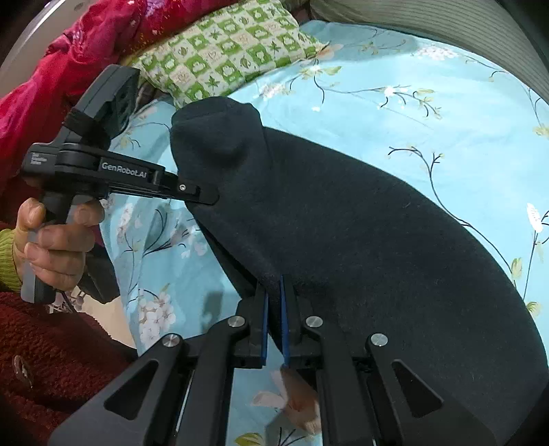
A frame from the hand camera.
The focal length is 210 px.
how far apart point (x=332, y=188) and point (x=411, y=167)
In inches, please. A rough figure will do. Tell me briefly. Measured in 3D, the distance from point (x=332, y=188) to point (x=411, y=167) is 3in.
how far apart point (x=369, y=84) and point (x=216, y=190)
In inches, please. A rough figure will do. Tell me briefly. Measured in 3D, the distance from point (x=369, y=84) to point (x=216, y=190) is 10in.
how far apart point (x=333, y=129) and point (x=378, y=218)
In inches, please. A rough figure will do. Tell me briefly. Measured in 3D, the distance from point (x=333, y=129) to point (x=378, y=218) is 5in.
